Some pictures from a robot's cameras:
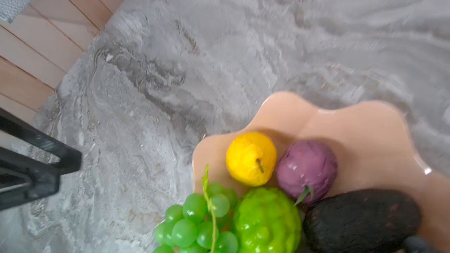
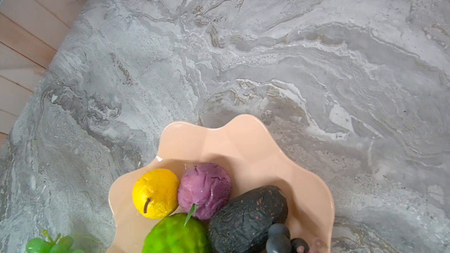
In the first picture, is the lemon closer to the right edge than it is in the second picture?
Yes
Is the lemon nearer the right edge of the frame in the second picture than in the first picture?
No
